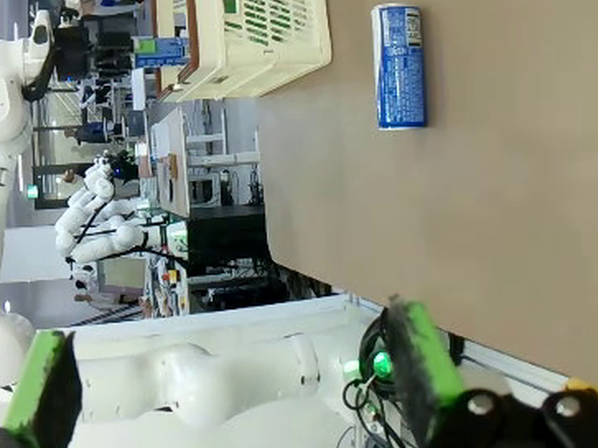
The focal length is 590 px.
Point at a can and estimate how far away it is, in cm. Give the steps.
Location: (394, 20)
Edges: (395, 3), (402, 128)
Span in pixels = √((402 − 395)² + (128 − 3)²) = 125 px
True span ≈ 13.2 cm
Distance = focal length × true span ÷ span in pixels = 590 × 13.2 ÷ 125 = 62.3 cm
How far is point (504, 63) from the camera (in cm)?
48.7
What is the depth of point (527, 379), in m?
0.655
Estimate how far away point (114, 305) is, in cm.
399.8
